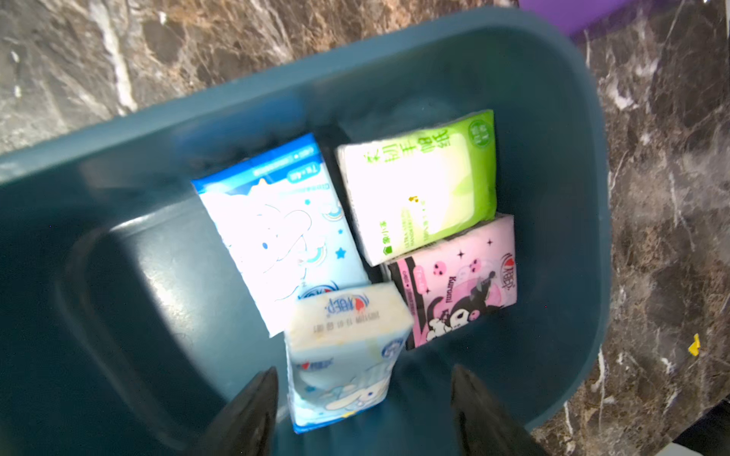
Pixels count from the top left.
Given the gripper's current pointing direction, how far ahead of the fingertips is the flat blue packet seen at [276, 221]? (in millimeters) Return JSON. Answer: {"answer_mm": 37}
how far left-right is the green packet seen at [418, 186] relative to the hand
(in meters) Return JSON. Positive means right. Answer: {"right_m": 0.025}
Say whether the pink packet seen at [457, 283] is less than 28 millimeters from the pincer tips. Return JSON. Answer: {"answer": false}
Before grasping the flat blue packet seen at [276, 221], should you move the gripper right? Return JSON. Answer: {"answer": false}
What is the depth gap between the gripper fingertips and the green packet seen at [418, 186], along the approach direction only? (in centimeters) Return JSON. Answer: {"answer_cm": 4.9}
